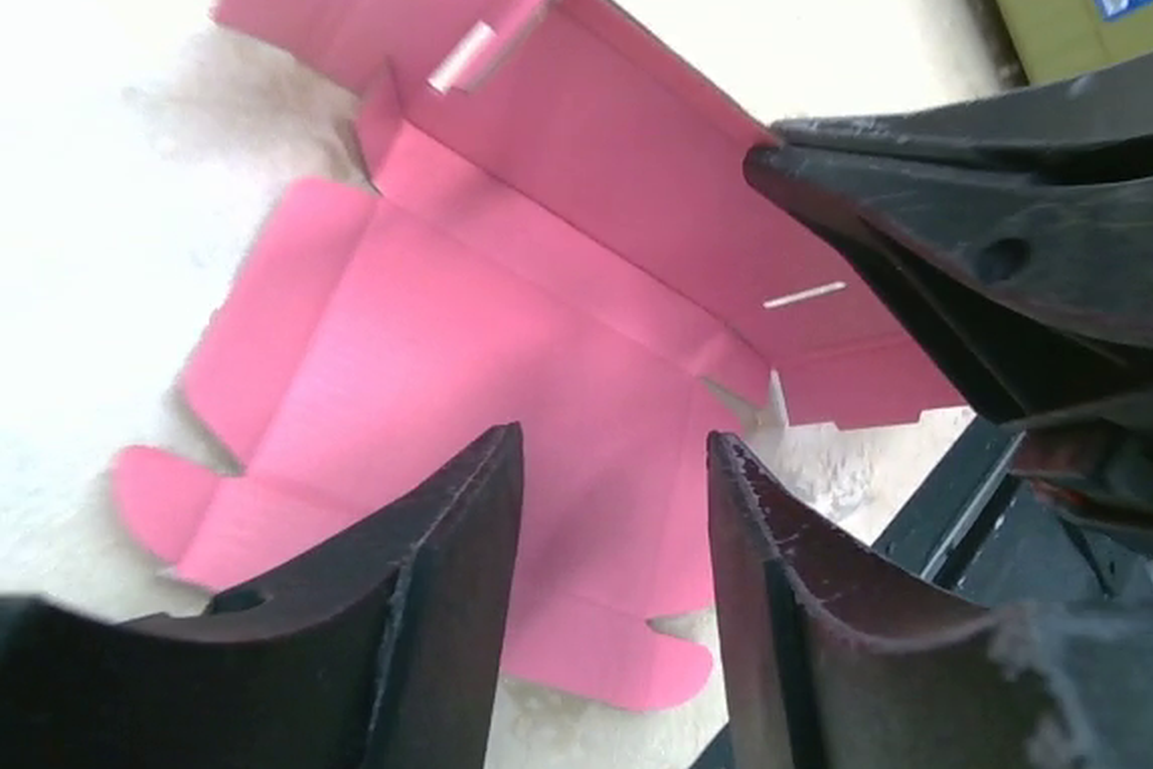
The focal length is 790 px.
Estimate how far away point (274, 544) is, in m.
0.177
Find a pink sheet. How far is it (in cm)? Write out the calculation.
Pixel: (566, 260)
Opposite edges: (271, 217), (927, 407)
Apparent span = √((927 - 271)² + (407 - 217)²) = 683 px
Actual span ≈ 19.1 cm
Distance from the camera = focal length · actual span / apparent span = 790 · 19.1 / 683 = 22.1 cm
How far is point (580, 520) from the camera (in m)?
0.226
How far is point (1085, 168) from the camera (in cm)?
11.1
